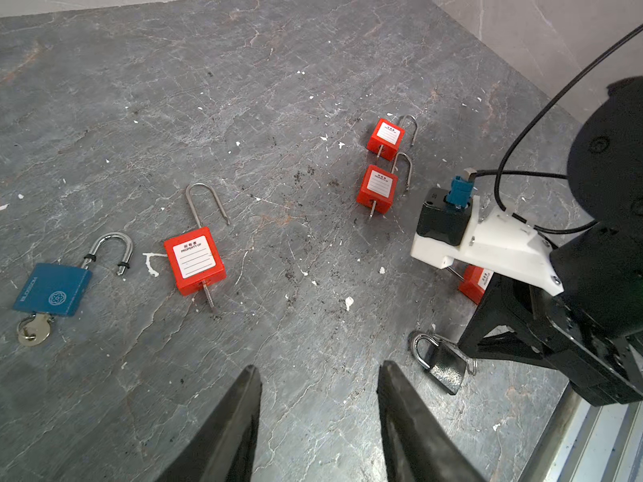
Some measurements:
Reading across the image the way English is read, which one comes earlier, the red padlock @ [193, 260] or the blue padlock @ [52, 287]? Answer: the blue padlock
To shrink the gap between the red padlock @ [193, 260] and the blue padlock @ [52, 287], which way in the picture should the red padlock @ [193, 260] be slid, right or left? Answer: left
